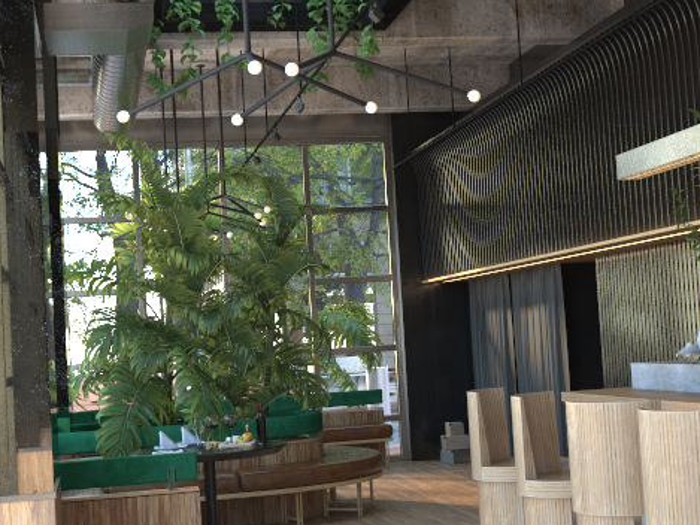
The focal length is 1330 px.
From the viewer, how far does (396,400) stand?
15399 mm

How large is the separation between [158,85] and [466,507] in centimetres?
422

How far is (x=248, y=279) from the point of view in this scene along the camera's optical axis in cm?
1161

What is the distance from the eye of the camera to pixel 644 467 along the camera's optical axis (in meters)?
5.00

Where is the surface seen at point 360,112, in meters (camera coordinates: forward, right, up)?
(14.90, 0.12, 1.69)

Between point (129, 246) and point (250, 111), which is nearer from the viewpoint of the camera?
point (250, 111)

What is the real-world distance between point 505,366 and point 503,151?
2686 mm

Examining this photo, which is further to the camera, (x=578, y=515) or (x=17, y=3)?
(x=17, y=3)

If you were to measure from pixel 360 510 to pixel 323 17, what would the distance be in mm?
4035

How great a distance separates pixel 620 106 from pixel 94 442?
479 centimetres

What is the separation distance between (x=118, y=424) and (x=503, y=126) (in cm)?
442

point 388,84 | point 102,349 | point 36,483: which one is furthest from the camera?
point 388,84

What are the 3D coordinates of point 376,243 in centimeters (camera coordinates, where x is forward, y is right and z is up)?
(1548, 31, 22)

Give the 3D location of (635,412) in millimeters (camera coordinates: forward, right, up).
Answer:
(5548, 1200, -630)

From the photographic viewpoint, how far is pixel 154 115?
565 inches

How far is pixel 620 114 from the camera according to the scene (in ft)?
30.9

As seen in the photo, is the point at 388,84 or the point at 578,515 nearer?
the point at 578,515

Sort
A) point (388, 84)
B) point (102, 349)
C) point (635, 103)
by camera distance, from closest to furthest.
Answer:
point (635, 103) < point (102, 349) < point (388, 84)

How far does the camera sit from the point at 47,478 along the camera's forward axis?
6.64 m

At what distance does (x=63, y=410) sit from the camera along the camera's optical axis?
10.6m

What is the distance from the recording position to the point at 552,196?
1088 cm

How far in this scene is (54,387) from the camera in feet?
24.3

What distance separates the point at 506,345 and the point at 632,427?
832 centimetres
